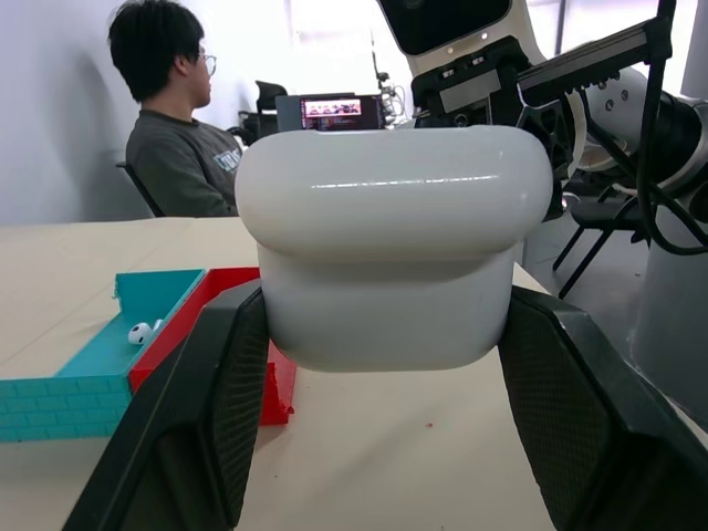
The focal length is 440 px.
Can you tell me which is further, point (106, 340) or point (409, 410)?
point (106, 340)

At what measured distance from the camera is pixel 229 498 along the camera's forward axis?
6.7cm

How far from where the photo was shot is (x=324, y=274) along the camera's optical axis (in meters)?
0.082

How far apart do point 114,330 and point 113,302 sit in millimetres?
93

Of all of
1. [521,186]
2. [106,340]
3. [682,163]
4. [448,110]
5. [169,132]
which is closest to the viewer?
[521,186]

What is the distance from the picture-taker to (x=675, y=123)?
24.8 cm

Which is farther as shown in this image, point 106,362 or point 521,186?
point 106,362

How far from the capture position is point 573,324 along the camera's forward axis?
71 mm

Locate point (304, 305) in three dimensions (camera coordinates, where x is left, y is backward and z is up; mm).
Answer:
(9, -85, -8)

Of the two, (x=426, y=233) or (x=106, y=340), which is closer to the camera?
(x=426, y=233)

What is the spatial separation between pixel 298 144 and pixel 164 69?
1.149 meters

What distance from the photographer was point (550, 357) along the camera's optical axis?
2.81 inches

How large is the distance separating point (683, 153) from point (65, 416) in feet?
1.254

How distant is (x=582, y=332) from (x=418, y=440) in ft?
0.618

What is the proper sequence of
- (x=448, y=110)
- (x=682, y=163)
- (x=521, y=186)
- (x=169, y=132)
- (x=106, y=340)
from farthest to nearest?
(x=169, y=132) → (x=106, y=340) → (x=682, y=163) → (x=448, y=110) → (x=521, y=186)

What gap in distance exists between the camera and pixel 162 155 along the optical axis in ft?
3.114

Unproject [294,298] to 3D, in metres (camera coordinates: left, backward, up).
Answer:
(0.011, -0.085, -0.006)

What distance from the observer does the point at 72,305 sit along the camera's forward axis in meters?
0.453

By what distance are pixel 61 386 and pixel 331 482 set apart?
15.0cm

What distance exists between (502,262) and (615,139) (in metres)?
0.219

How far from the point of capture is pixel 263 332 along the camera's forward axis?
9.1 centimetres

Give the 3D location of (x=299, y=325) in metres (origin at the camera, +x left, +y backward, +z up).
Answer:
(0.011, -0.087, -0.012)

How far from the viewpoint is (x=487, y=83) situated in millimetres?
160
